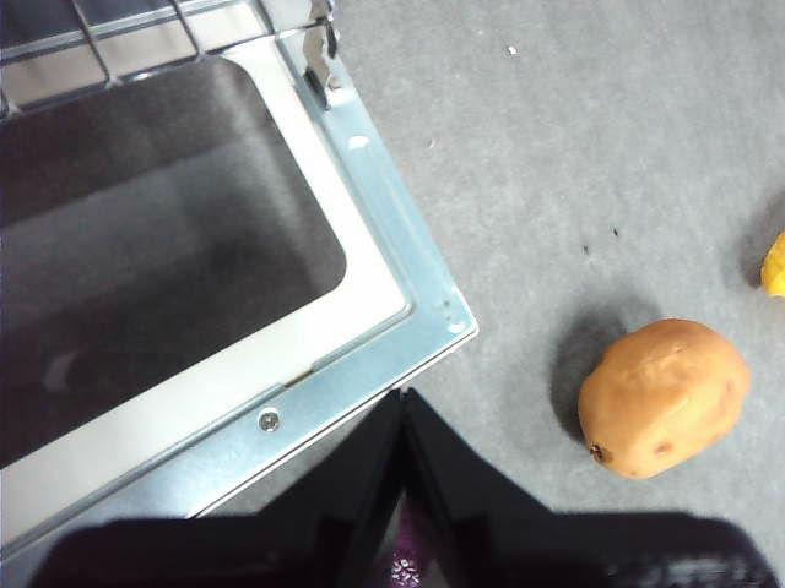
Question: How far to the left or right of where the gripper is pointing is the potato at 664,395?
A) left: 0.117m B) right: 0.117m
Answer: B)

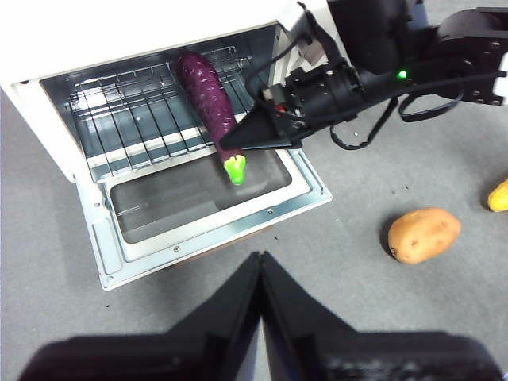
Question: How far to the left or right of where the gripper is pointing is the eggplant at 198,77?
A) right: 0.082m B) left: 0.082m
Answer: B)

